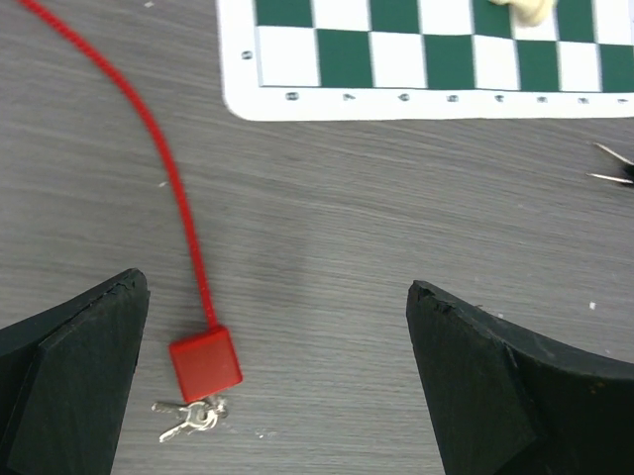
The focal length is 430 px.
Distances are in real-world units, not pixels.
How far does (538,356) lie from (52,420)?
99mm

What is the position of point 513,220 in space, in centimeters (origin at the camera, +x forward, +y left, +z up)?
(30.7, -13.7, 1.2)

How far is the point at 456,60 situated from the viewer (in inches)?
11.56

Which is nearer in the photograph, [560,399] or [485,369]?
[560,399]

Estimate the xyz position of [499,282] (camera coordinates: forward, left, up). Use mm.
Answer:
(303, -125, -31)

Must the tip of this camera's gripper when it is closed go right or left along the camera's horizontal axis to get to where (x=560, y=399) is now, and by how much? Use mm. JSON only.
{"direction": "right", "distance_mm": 53}

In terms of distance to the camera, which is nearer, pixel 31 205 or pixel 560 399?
pixel 560 399

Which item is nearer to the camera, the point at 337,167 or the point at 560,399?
the point at 560,399

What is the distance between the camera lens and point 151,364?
23.1 centimetres

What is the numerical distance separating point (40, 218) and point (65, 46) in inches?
3.70

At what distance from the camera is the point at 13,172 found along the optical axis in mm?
211

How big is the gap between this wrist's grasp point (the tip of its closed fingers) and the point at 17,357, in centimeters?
8.5

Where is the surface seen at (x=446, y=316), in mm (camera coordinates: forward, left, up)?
(117, -34, -21)

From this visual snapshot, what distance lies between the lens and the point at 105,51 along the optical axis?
22.7cm

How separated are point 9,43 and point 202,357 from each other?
0.194 m

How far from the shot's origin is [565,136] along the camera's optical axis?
323mm

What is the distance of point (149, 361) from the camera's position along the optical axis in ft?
0.756

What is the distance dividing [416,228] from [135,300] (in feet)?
0.639

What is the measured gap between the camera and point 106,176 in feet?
0.740

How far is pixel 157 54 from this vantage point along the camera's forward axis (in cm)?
23.5

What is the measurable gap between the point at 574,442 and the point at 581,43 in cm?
34.9

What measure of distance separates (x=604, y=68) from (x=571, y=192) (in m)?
0.099

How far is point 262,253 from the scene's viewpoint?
0.825 feet

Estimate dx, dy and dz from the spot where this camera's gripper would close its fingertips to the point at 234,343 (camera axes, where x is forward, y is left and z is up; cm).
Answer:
(9.7, 3.5, -4.3)

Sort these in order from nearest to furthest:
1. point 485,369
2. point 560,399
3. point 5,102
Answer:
1. point 560,399
2. point 485,369
3. point 5,102

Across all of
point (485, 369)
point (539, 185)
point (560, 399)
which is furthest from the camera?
point (539, 185)

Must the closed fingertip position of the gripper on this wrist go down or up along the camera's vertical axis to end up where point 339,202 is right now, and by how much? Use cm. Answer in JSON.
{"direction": "up", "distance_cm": 4.0}
